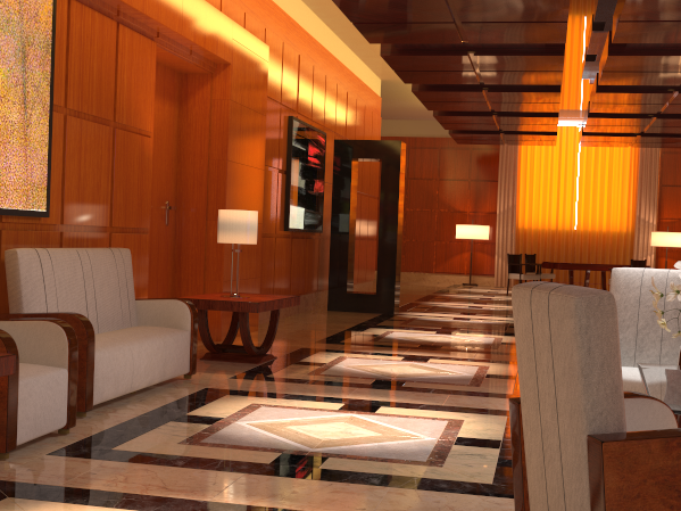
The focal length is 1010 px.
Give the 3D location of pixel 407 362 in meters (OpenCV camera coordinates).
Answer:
(0.59, 0.94, 8.90)

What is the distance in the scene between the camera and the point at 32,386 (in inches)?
187

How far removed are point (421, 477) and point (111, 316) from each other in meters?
3.01

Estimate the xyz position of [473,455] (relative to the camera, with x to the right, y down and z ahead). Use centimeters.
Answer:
(67, 101, 511)

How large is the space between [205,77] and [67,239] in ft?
11.2

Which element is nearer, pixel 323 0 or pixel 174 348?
pixel 174 348

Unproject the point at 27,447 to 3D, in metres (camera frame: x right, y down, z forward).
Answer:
(-1.51, 0.93, 4.84)

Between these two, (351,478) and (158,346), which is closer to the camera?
(351,478)

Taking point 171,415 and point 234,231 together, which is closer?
point 171,415

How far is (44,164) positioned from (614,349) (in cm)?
467

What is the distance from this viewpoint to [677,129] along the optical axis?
1840 centimetres

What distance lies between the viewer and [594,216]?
25068 millimetres

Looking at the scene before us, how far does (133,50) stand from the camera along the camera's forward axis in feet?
26.0

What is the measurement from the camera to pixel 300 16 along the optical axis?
13.3m

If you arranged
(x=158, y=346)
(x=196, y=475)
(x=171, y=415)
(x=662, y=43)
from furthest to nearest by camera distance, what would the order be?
(x=662, y=43) > (x=158, y=346) > (x=171, y=415) > (x=196, y=475)

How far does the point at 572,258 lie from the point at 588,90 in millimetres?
6312

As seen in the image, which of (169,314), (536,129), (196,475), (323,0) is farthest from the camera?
(536,129)

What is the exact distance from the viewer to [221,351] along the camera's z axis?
863 centimetres

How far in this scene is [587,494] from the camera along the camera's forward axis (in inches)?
110

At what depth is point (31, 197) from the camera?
6.35m

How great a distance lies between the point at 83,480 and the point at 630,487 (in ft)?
8.11

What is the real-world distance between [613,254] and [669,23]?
1569 cm

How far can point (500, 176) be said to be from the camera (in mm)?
25466
